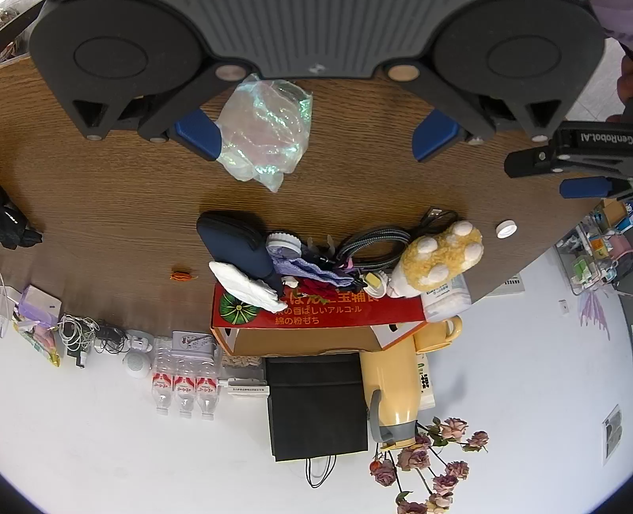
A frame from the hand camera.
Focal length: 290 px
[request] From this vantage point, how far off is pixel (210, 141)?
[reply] 4.5in, roughly.
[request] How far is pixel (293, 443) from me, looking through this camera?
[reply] That's 22.5in.
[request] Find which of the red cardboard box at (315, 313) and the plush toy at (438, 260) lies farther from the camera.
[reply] The more distant is the red cardboard box.
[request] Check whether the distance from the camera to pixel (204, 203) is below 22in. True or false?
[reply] true
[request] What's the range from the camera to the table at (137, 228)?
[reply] That's 11.3in.
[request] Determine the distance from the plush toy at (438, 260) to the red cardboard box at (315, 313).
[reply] That's roughly 7.3in.
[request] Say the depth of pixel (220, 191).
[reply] That's 10.0in.
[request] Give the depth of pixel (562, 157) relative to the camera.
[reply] That's 4.7in.
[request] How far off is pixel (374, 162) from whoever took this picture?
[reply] Depth: 9.4in.
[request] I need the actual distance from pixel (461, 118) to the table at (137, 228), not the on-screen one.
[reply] ~12.8in
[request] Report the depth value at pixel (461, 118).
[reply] It's 2.8in away.
